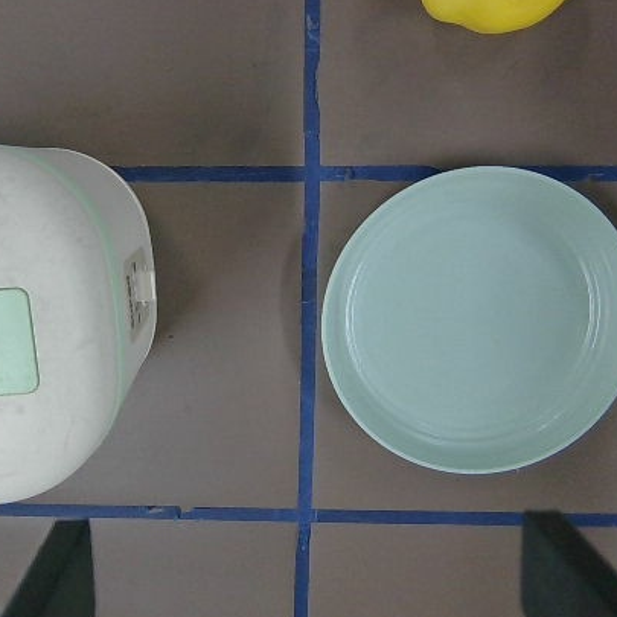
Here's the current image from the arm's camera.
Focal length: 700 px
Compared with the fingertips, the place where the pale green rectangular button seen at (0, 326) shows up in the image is higher.
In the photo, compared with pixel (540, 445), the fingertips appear lower.
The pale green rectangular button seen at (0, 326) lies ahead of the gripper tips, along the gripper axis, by 13.4 centimeters.
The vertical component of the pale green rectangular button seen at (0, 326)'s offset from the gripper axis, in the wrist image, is 2.5 centimeters up.
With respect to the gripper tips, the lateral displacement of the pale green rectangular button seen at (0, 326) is 11.5 centimeters left.
